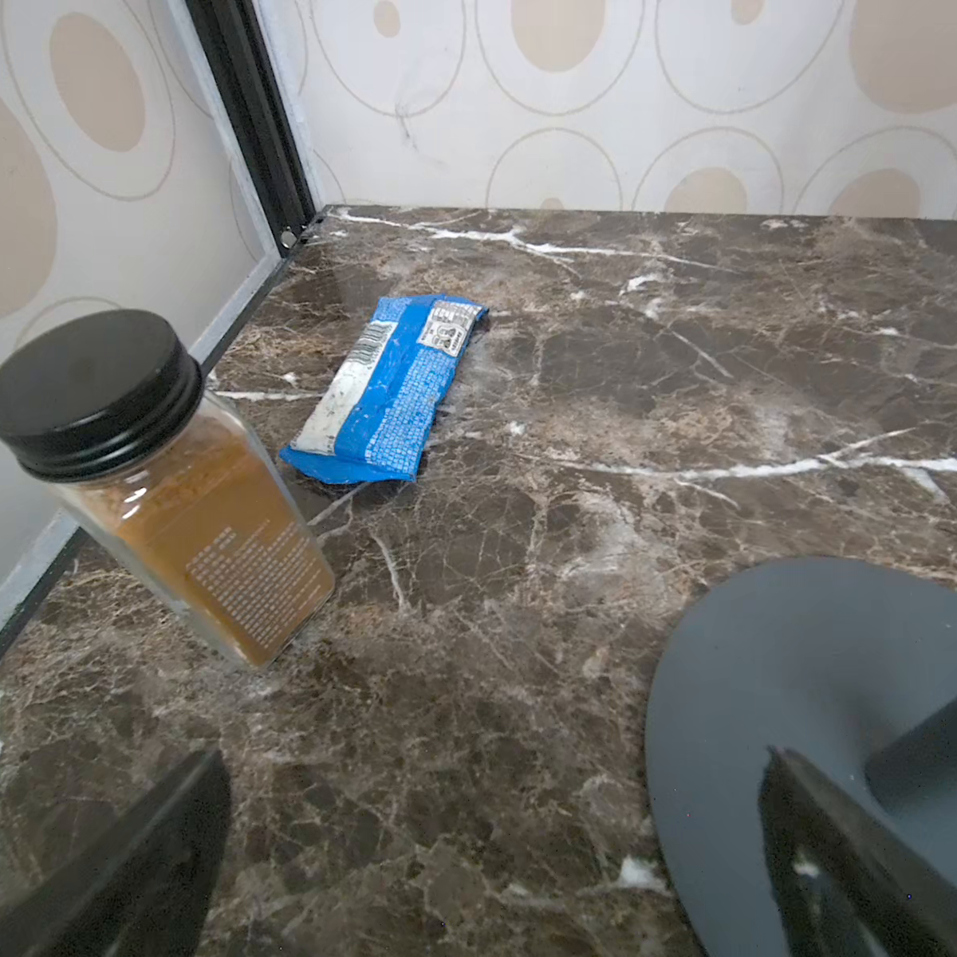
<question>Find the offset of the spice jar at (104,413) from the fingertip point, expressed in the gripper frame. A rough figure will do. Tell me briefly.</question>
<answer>8 cm left, 5 cm up and 4 cm forward, relative to the hand.</answer>
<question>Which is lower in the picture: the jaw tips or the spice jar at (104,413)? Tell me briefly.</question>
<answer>The jaw tips are lower in the picture.</answer>
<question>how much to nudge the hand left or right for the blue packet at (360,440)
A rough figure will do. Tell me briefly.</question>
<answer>6 cm left, approximately.</answer>
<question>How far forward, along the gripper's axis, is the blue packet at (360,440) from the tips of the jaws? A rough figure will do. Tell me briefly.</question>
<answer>The blue packet at (360,440) is 15 cm ahead.</answer>
